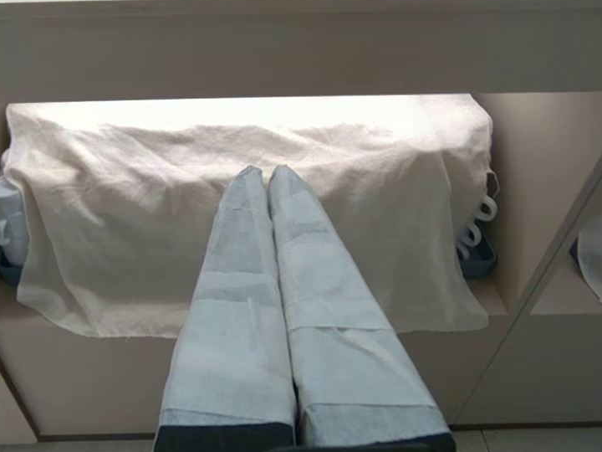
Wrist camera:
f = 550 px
viewer distance to the spot at pixel (363, 155) = 824 millimetres
estimated depth of the spot at pixel (169, 187) = 783 millimetres
farther item, the spot at pixel (316, 12) vs the spot at pixel (188, 206) = the spot at pixel (188, 206)
distance the spot at pixel (363, 155) to the spot at pixel (188, 206) = 269 millimetres
camera range to the spot at pixel (332, 105) = 874 millimetres
the spot at pixel (453, 13)–the spot at pixel (332, 105) distance = 358 millimetres
